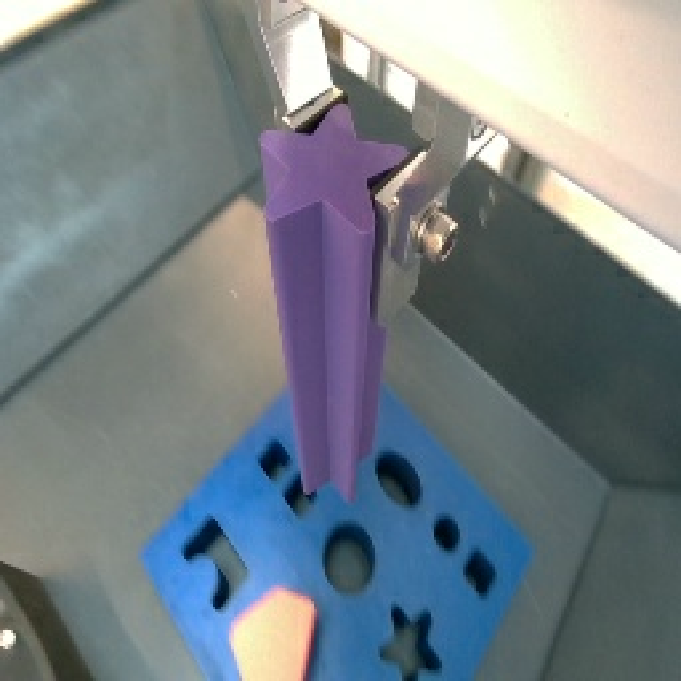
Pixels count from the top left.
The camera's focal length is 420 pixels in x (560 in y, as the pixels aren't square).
- Looking at this photo, what's the depth of the point at 270,637? Answer in a sentence.
- It's roughly 264mm from the lens.
- Could you estimate how far the point at 528,440 is from the camera? Answer in a sentence.
- The depth is 430mm.
- How far does the camera sit from the point at 54,440? Tell me briefly.
- About 417mm.
- From where this photo was taken, how far away is the point at 200,341? Tell me briefly.
- Roughly 468mm.
- The point at 65,155 vs the point at 152,570, which is nearer the lens? Answer in a sentence.
- It's the point at 152,570.
- Is the point at 538,520 at less than 260mm from the camera?
- No.
- How far is the point at 270,637 away from the point at 65,155? Tell me briefly.
- Best guess: 434mm.
